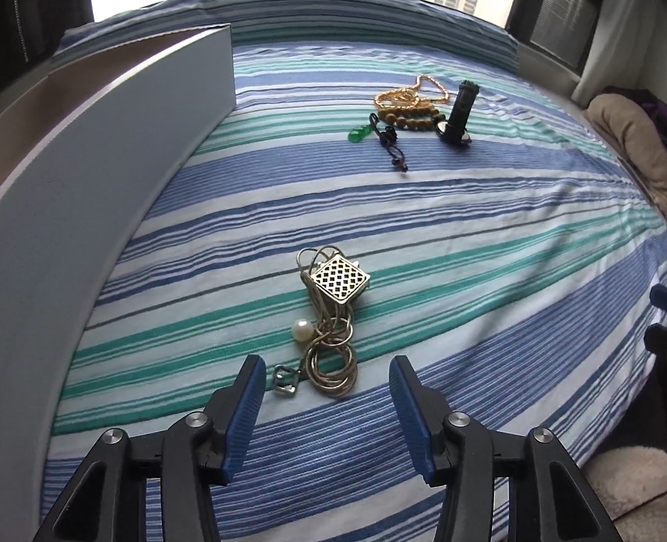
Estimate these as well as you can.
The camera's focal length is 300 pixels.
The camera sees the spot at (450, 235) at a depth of 20.0cm.
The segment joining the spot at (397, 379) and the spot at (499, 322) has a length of 10.1cm.
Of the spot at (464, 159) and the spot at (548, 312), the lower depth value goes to the spot at (548, 312).
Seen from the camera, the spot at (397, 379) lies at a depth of 10.5cm.
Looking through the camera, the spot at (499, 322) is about 16.5cm away.
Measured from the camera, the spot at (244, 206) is 19.3cm away.
